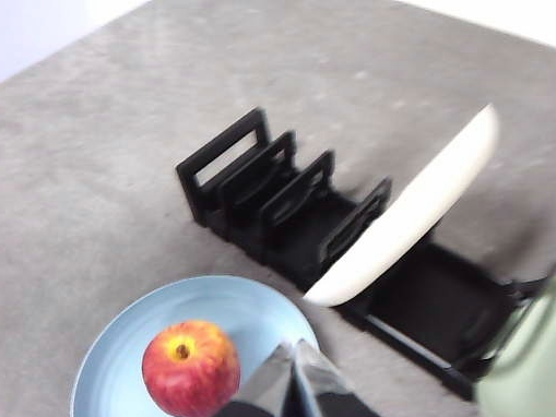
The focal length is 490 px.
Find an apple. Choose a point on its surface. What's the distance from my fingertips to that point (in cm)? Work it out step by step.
Where the fingertips would meet: pixel (293, 355), depth: about 13.4 cm
Apple: pixel (191, 370), depth: about 34.8 cm
Forward = object depth - fingertip depth = 34.8 - 13.4 = 21.4 cm
Right of the fingertips: about -7.2 cm
Down from the fingertips: about 5.2 cm
Distance = sqrt(forward^2 + right^2 + down^2) = sqrt(21.4^2 + (-7.2)^2 + 5.2^2) = 23.2 cm
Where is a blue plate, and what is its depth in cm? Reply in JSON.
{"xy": [116, 415], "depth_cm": 39.8}
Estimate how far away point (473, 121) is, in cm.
30.8
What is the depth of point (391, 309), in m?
0.44
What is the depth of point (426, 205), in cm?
29.2
